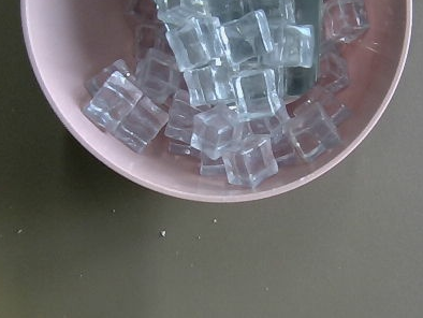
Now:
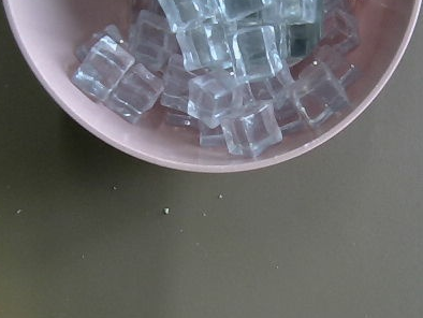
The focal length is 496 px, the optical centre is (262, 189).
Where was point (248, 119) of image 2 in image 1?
[248, 153]
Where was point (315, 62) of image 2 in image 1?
[308, 101]
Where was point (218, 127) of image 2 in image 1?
[219, 159]
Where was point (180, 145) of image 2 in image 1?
[182, 174]
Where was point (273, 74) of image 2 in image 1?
[272, 114]
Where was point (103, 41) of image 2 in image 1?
[113, 76]
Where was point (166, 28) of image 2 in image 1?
[173, 66]
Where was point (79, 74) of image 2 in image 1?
[91, 107]
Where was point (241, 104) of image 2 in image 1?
[240, 138]
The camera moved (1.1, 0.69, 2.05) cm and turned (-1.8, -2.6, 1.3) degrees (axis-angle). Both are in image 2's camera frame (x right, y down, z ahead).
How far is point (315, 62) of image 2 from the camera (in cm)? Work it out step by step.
In image 1: (308, 101)
Lens distortion: small
Without the rotation = (308, 101) rotated by (1.8, 2.6, -1.3) degrees = (329, 83)
Parallax in y = 83 − 62 = 21 px
Pixels from centre = 83 − 189 = -106 px
Depth = (focal length × move down − pixels from centre × move ahead) ÷ parallax = (496 × 0.69 − (-106) × 2.05) ÷ 21 = (342.24 − (-217.3)) ÷ 21 = 559.54 ÷ 21 = 26.6 cm
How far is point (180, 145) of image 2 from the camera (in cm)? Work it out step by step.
In image 1: (182, 174)
Lens distortion: small
Without the rotation = (182, 174) rotated by (1.8, 2.6, -1.3) degrees = (204, 160)
Parallax in x = 204 − 180 = 24 px
Pixels from centre = 204 − 262 = -58 px
Depth = (focal length × move right − pixels from centre × move ahead) ÷ parallax = (496 × 1.1 − (-58) × 2.05) ÷ 24 = (545.6 − (-118.9)) ÷ 24 = 664.5 ÷ 24 = 27.7 cm
